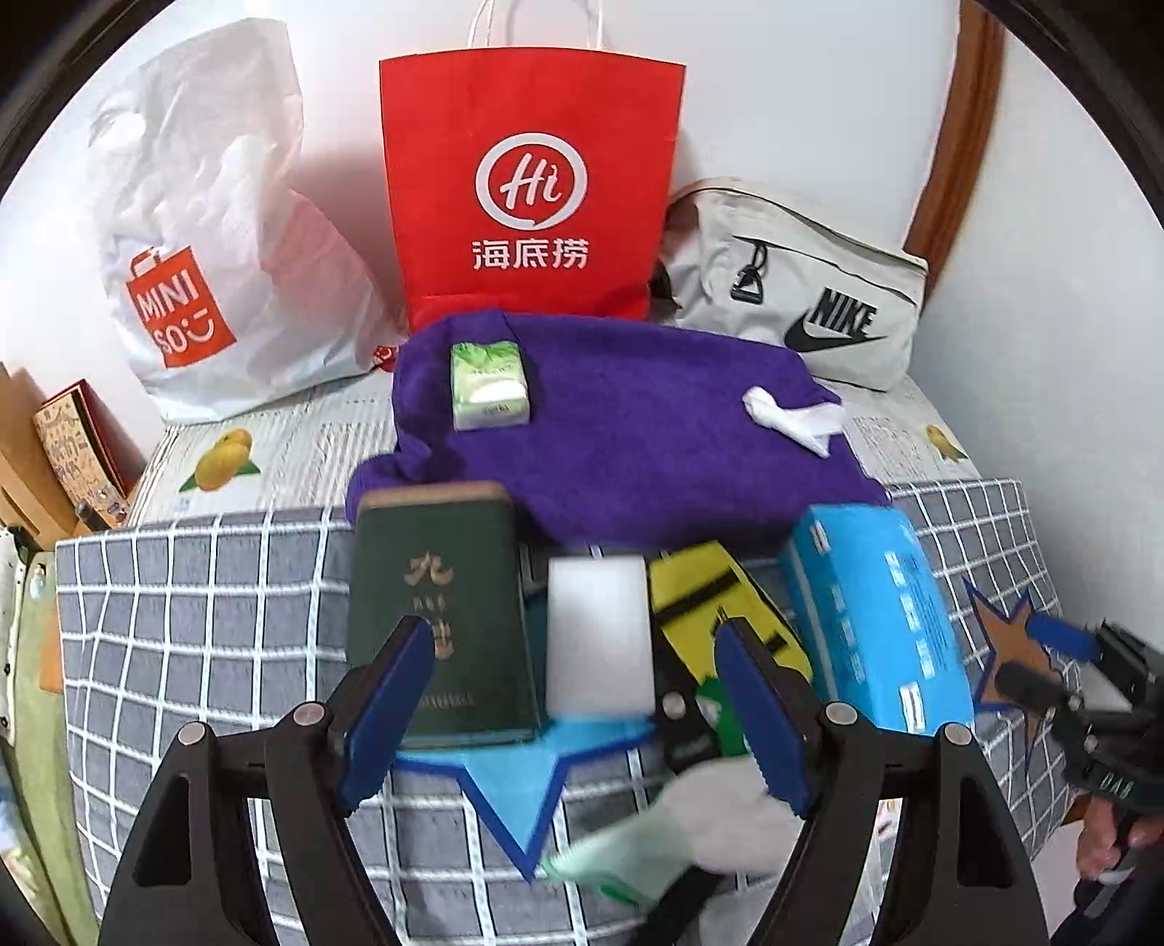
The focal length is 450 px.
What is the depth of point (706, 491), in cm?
30.3
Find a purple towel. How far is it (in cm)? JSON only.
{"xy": [640, 448], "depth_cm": 32.1}
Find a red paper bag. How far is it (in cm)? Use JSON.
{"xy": [531, 162], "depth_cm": 26.3}
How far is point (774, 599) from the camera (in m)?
0.26
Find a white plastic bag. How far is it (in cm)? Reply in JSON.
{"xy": [240, 297], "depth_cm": 21.6}
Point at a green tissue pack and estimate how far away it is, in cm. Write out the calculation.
Location: (491, 395)
Endpoints: (452, 387), (526, 383)
Size in pixels = √((526 − 452)² + (387 − 383)²) = 74 px
Actual size ≈ 5.3 cm
Distance = focal length × actual size / size in pixels = 450 × 5.3 / 74 = 32.2 cm
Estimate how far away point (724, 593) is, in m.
0.24
